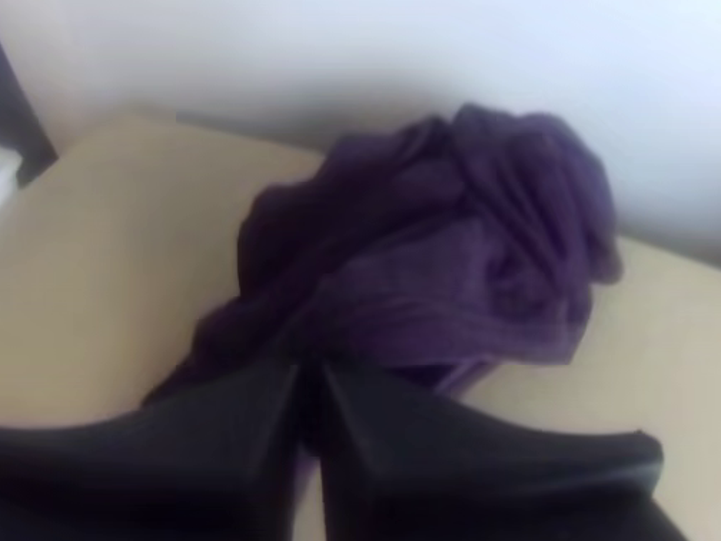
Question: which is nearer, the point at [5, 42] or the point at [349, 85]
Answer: The point at [349, 85].

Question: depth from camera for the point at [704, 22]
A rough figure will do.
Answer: About 29 cm.

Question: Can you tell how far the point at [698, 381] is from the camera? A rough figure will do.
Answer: About 26 cm.

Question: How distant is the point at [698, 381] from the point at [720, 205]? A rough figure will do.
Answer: About 23 cm.

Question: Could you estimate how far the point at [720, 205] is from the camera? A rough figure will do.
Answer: About 39 cm.

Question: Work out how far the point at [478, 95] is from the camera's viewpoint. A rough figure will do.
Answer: About 46 cm.

